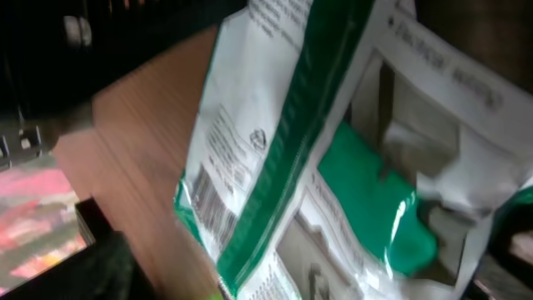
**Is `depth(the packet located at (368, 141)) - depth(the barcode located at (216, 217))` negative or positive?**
Negative

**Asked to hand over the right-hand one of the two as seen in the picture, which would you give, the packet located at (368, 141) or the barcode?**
The packet

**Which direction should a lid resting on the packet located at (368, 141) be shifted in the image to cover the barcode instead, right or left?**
Left

